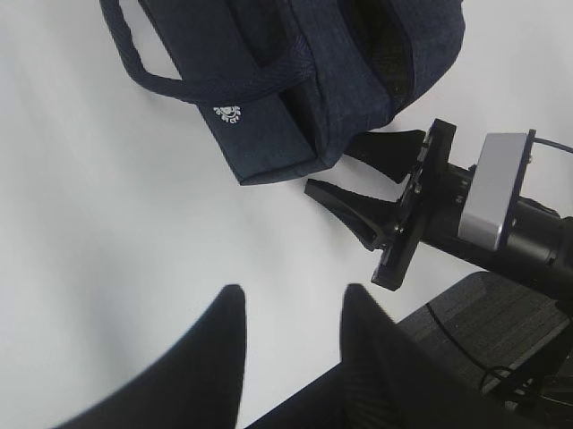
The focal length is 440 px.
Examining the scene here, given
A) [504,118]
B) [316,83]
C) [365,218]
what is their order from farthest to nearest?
[504,118], [365,218], [316,83]

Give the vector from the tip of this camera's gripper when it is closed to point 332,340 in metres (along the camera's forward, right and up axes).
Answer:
(0.271, 0.039, -0.093)

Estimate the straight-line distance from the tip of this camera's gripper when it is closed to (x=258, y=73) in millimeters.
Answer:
120

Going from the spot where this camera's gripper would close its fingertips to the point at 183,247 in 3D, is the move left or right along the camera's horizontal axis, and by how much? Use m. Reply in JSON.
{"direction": "left", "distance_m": 0.082}

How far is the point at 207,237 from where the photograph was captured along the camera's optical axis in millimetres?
347

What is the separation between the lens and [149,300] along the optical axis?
0.330m

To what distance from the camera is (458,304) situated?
1.528 metres

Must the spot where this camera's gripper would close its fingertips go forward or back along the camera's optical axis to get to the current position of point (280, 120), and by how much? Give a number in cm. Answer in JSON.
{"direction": "forward", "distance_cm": 12.7}

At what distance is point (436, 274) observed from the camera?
441mm

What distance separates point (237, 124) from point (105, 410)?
0.776 ft

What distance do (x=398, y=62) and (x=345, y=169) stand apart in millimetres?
161

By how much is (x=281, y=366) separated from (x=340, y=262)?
10.2cm

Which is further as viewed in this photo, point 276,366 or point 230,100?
point 276,366

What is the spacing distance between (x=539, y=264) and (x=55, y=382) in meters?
0.321

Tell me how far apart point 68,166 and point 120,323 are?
11.9 cm

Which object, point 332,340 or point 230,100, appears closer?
point 230,100

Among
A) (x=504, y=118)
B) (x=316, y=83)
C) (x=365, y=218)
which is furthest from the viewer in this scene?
(x=504, y=118)

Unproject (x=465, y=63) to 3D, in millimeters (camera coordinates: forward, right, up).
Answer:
(455, 183, 140)

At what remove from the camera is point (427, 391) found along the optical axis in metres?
0.070

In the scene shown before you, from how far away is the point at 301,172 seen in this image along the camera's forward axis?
27.3cm

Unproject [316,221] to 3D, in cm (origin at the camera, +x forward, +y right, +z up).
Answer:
(38.5, 2.6, -1.8)

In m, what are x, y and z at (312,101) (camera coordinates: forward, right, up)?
(0.204, 0.012, 0.046)

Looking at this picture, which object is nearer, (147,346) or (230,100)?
(230,100)

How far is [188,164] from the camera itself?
0.344m

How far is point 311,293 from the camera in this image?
38.2 cm

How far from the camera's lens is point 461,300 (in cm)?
153.2

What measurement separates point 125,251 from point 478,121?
366 mm
